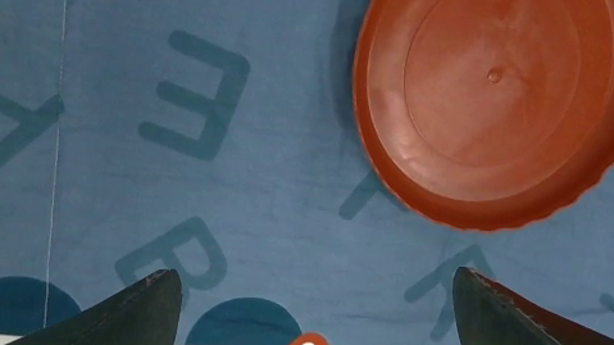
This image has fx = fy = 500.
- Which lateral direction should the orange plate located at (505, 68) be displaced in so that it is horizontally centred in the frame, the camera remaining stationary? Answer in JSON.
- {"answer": "left"}
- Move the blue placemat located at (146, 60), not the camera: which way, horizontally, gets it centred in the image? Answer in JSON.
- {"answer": "right"}
